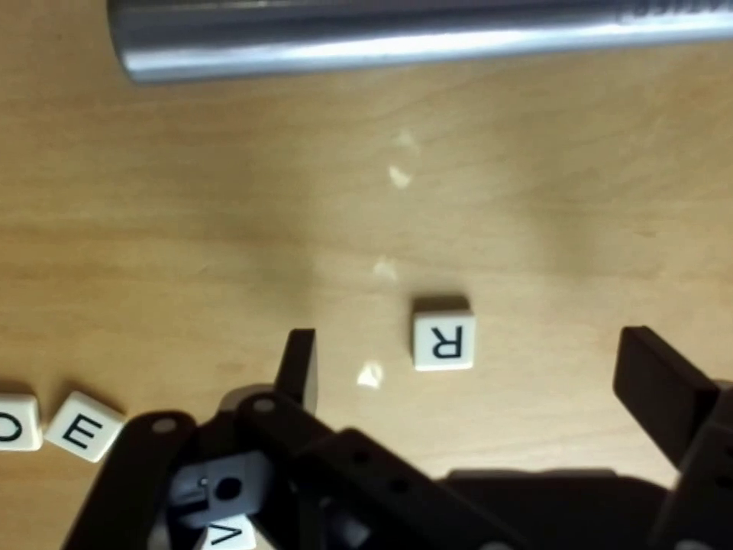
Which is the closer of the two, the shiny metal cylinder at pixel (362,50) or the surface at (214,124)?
the shiny metal cylinder at pixel (362,50)
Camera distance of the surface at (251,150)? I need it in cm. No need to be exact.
about 15 centimeters
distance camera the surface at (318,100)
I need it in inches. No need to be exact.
about 6 inches
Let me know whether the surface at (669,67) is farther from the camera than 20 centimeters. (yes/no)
no
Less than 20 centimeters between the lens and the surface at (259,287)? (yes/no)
yes
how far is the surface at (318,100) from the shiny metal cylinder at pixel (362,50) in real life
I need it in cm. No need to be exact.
about 2 centimeters
